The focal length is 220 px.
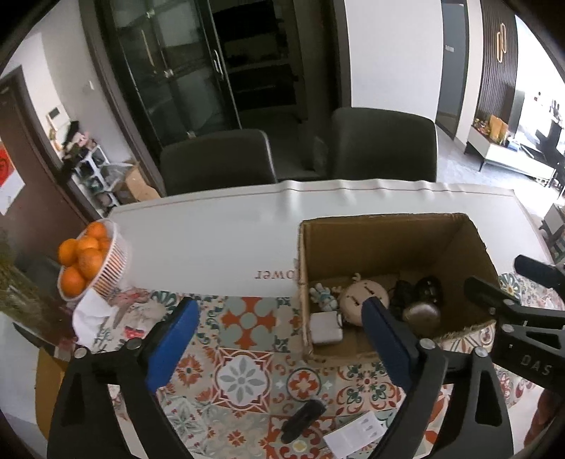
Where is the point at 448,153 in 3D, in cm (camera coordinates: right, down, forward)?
(193.2, -99.2, 179.1)

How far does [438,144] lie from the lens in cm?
192.3

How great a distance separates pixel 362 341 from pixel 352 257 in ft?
0.419

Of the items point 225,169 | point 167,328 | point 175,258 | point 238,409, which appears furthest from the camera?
point 225,169

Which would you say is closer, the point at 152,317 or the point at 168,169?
the point at 152,317

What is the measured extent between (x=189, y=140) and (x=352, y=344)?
656 mm

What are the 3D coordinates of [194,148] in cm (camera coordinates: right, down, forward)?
(-25.2, -26.9, 56.1)

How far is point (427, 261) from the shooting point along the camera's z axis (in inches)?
11.76

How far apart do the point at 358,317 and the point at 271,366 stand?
14.7 centimetres

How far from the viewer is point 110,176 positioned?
1.297 m

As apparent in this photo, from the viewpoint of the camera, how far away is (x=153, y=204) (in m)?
0.588

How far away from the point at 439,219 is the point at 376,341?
0.727 feet

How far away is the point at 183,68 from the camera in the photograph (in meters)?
0.957

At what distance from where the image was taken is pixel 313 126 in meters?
1.425

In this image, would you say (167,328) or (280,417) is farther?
(280,417)

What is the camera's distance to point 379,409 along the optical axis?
0.711 ft

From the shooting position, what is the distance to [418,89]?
868mm
